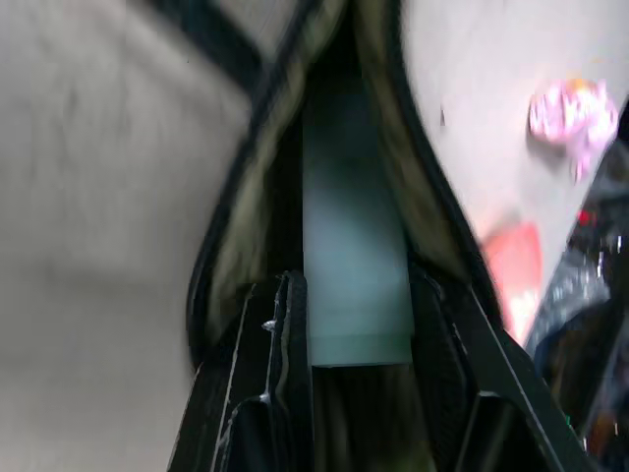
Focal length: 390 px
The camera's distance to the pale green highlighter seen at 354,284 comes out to 8.9 cm.
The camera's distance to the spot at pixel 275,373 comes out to 6.2 cm.
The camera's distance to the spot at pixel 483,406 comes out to 5.7 cm.
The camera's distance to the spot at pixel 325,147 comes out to 9.7 cm.
